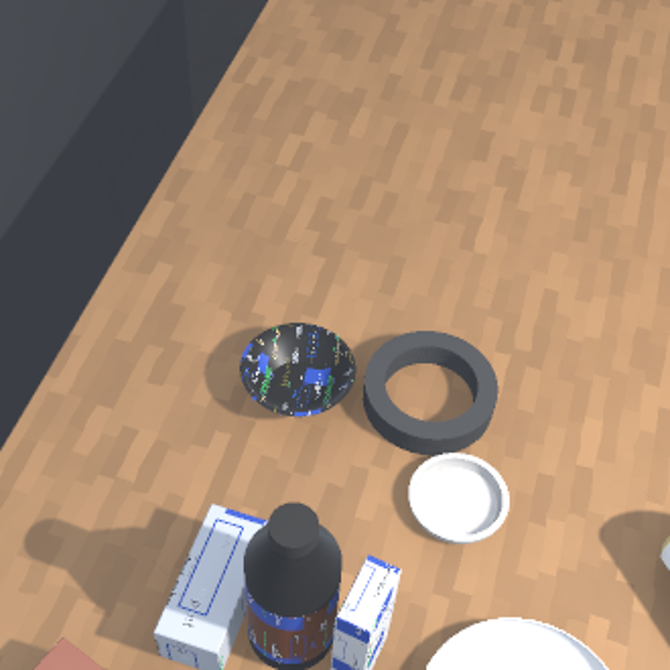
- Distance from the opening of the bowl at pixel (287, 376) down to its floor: 2.2cm
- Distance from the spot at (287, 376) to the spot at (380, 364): 7.8cm
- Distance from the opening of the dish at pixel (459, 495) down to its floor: 0.9cm
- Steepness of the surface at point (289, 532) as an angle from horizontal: 1°
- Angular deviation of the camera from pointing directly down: 39°
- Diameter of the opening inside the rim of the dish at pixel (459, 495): 6.7cm
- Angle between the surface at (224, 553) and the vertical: 90°
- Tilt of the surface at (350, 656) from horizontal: 90°
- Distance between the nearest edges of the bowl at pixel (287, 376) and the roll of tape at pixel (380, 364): 0.9cm
